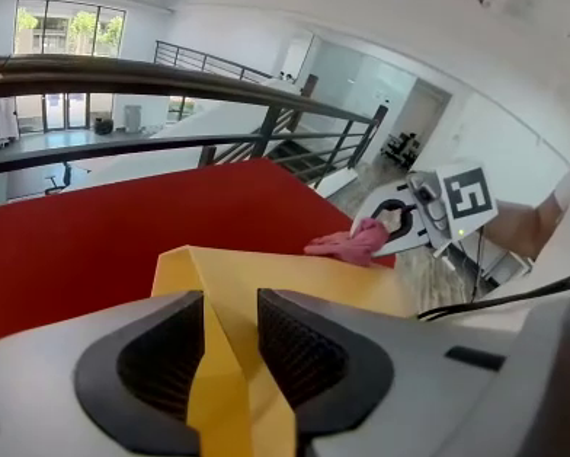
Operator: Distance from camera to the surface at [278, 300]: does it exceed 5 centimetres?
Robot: yes
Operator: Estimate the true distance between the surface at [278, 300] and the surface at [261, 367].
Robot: about 4.3 centimetres
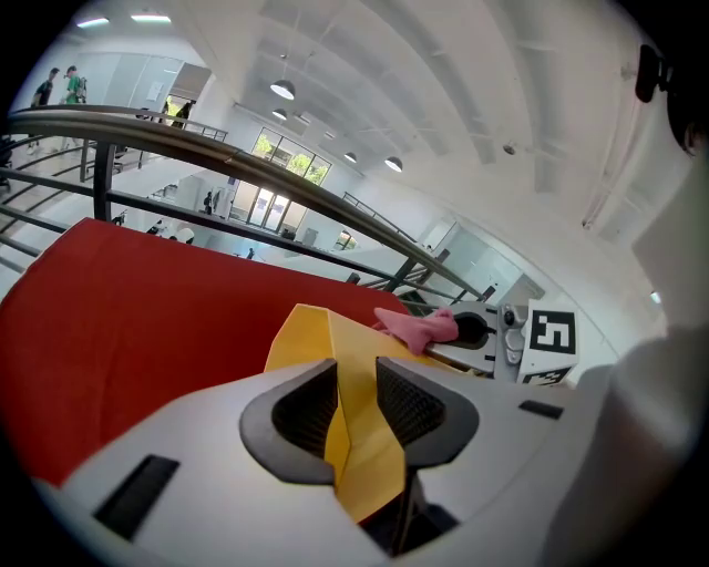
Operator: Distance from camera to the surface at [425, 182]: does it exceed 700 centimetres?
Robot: no
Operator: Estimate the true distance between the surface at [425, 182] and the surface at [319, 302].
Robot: about 542.1 centimetres
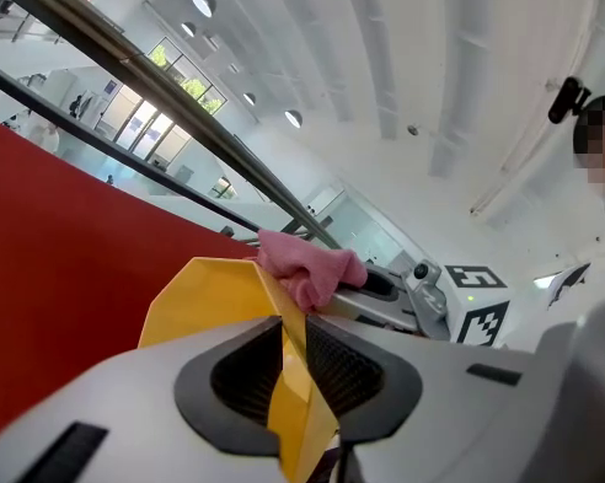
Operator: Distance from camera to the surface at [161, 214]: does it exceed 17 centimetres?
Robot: yes
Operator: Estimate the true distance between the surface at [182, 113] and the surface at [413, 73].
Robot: about 340.2 centimetres
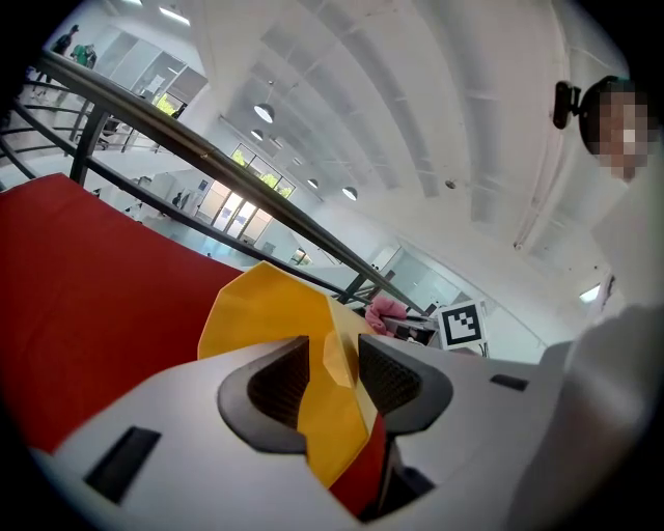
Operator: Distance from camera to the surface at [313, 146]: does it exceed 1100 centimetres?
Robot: no
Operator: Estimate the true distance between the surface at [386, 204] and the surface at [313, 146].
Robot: about 314.2 centimetres
